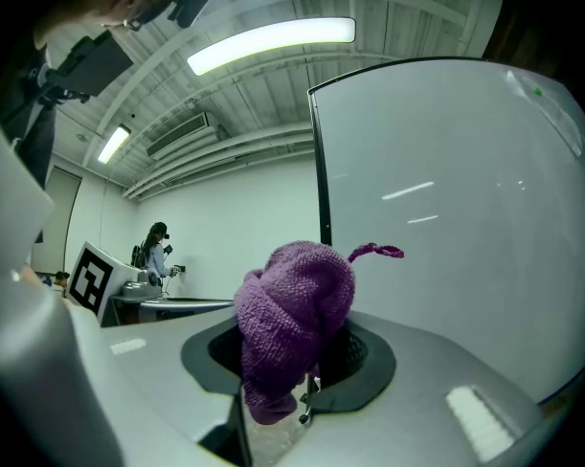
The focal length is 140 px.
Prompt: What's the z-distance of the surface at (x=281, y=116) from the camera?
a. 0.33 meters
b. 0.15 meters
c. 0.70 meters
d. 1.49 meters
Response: d

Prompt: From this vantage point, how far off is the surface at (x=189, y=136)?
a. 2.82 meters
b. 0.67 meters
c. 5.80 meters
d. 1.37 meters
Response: d

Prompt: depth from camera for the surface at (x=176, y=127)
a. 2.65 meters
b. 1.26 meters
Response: b

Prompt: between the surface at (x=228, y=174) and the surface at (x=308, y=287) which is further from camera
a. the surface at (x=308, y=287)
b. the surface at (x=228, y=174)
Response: b

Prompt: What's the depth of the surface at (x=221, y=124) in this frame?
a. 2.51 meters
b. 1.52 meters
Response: b

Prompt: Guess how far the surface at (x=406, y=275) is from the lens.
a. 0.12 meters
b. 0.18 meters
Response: b

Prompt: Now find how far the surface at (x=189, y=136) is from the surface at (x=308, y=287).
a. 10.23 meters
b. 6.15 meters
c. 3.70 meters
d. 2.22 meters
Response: d

